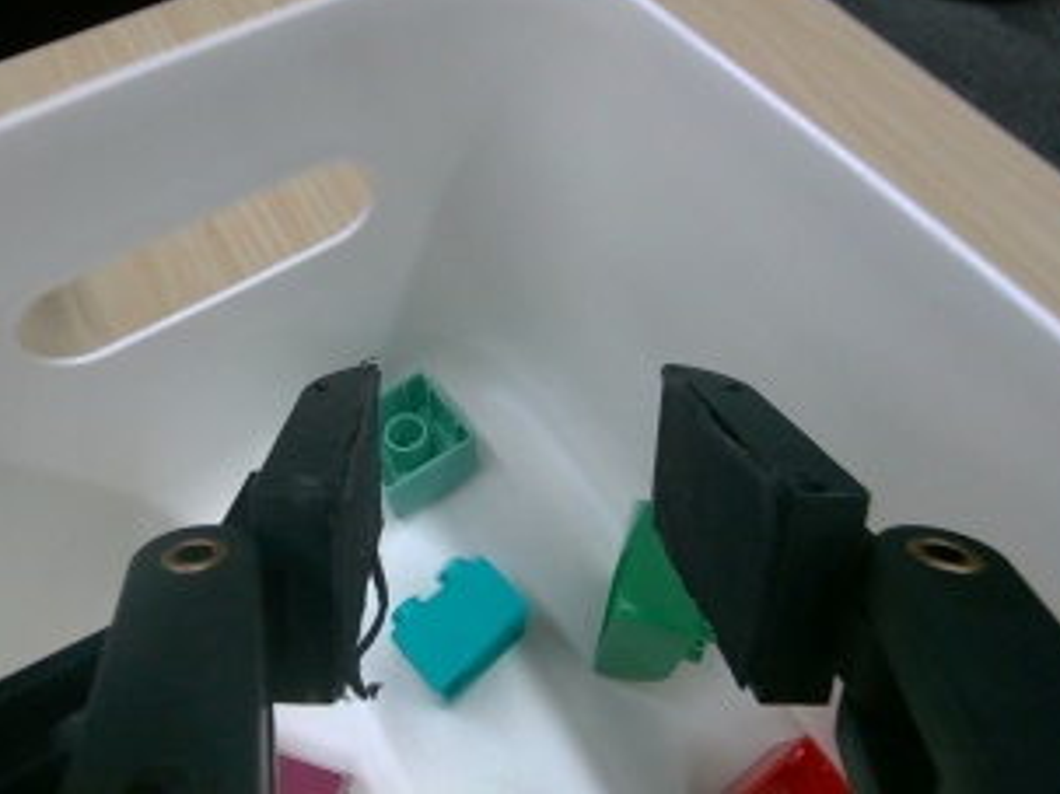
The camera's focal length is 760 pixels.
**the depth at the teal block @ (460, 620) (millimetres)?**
about 196 mm

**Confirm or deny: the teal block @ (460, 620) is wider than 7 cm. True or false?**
false

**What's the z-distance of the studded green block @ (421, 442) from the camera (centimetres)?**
about 22.6 cm

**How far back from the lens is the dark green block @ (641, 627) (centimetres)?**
about 17.9 cm

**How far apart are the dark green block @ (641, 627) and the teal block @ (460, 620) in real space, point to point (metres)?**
about 0.046 m

